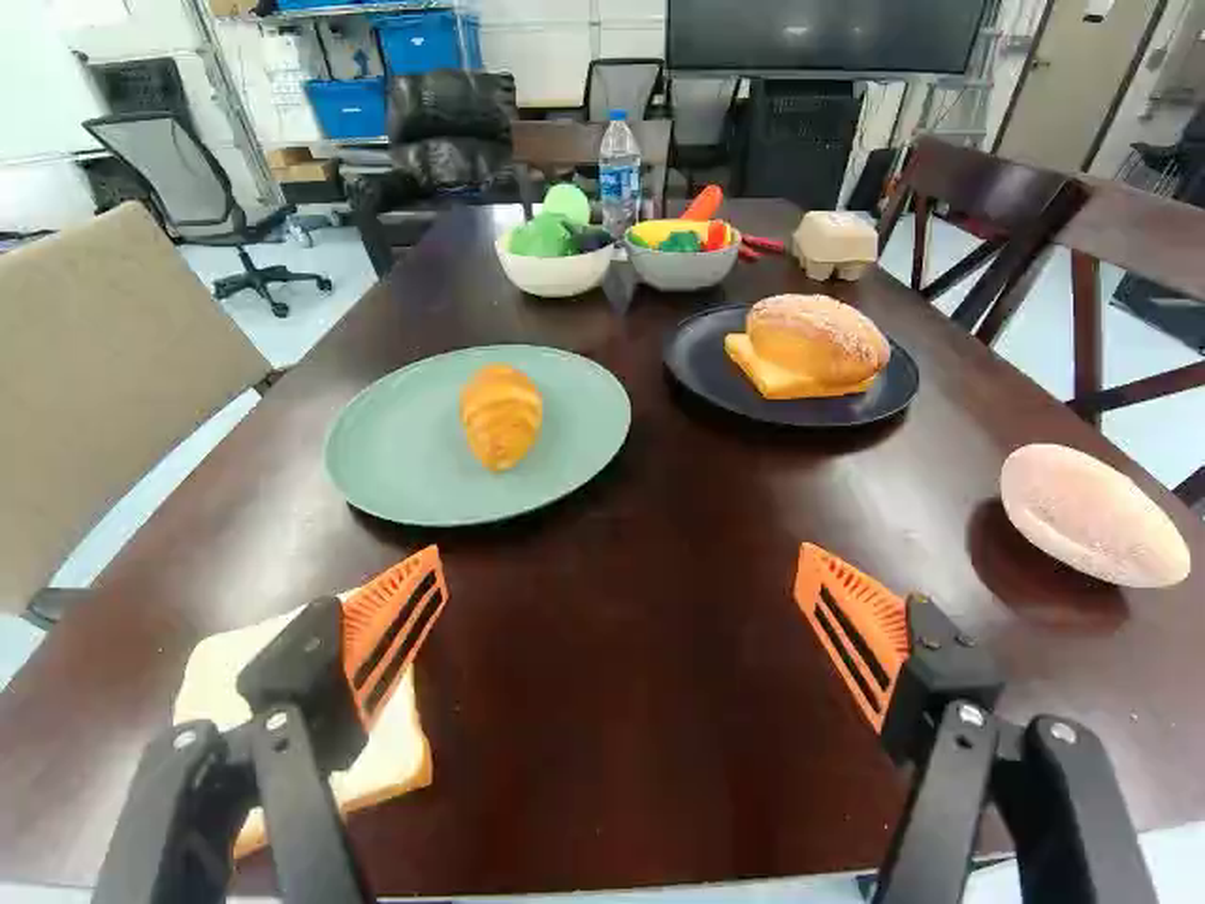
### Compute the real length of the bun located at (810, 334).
Around 5.0 inches

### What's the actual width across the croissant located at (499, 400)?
Around 2.4 inches

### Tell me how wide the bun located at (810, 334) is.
Around 2.6 inches

